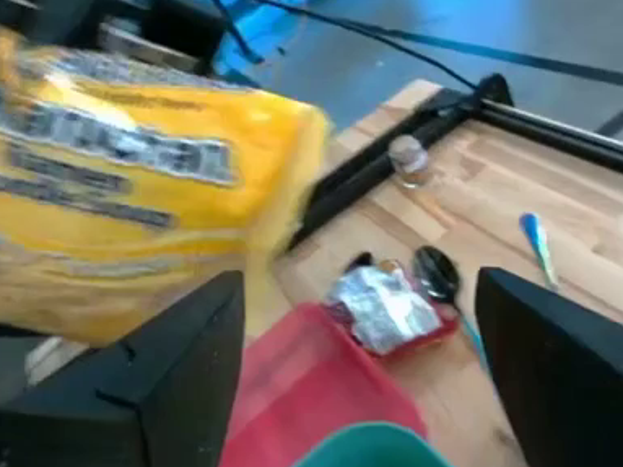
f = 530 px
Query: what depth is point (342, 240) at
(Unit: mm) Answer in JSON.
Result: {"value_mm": 668}
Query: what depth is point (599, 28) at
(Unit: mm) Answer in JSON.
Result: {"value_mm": 2335}
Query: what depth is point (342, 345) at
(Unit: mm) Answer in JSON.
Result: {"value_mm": 494}
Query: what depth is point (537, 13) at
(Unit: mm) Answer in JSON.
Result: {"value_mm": 2707}
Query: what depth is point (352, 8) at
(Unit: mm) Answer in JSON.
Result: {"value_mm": 4204}
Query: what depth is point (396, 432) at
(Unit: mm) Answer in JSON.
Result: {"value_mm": 316}
